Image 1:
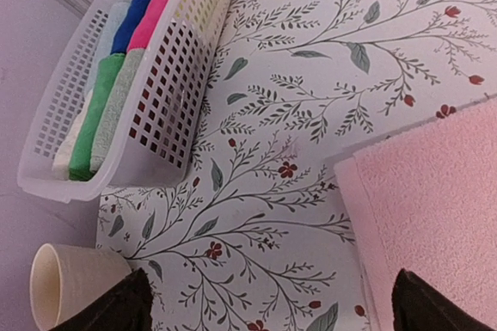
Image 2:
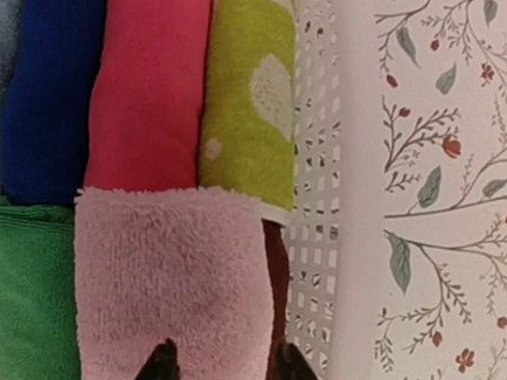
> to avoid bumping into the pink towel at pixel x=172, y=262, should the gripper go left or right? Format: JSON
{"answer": "right"}
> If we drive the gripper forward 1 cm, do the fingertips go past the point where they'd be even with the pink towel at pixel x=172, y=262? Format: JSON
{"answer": false}
